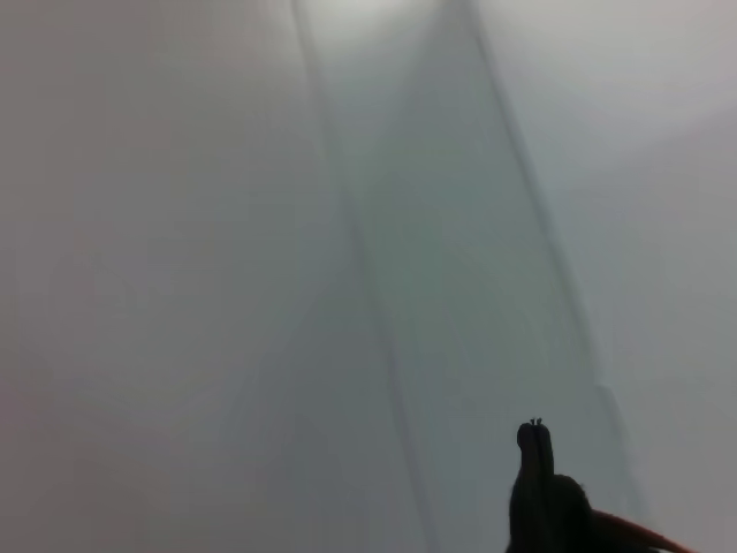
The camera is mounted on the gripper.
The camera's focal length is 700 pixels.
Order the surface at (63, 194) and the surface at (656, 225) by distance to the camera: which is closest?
the surface at (63, 194)
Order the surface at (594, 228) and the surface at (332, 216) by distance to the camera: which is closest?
the surface at (332, 216)
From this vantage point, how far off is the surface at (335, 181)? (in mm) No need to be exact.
approximately 864 millimetres
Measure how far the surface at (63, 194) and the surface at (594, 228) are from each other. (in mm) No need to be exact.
approximately 705 millimetres
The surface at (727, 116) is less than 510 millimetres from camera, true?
nope
